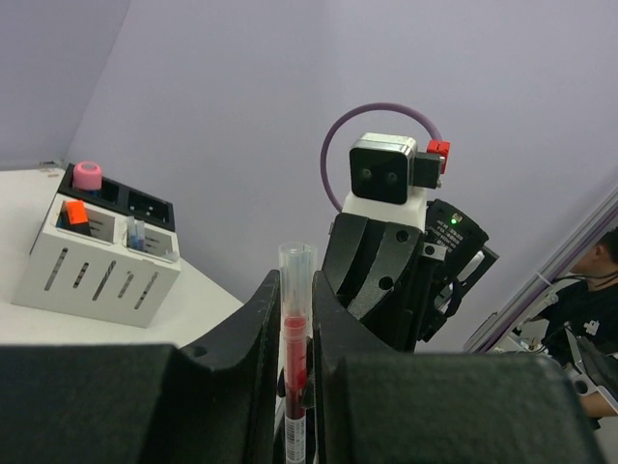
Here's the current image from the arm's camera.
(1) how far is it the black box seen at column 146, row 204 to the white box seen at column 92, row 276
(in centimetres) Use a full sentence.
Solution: The estimated distance from the white box seen at column 92, row 276 to the black box seen at column 146, row 204 is 21.6 cm.
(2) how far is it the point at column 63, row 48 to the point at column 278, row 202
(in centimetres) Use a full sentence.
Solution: The estimated distance from the point at column 278, row 202 to the point at column 63, row 48 is 52.2 cm.
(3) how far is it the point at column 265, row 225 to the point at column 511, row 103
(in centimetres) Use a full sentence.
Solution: The estimated distance from the point at column 511, row 103 to the point at column 265, row 225 is 55.3 cm.
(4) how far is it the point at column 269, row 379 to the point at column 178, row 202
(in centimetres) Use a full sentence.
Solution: The estimated distance from the point at column 178, row 202 to the point at column 269, row 379 is 85.5 cm.
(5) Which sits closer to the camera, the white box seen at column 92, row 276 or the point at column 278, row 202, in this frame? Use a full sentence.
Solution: Checking the white box seen at column 92, row 276 against the point at column 278, row 202, the one with less depth is the white box seen at column 92, row 276.
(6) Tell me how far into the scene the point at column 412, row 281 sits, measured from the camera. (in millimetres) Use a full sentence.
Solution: The point at column 412, row 281 is at a depth of 233 mm.
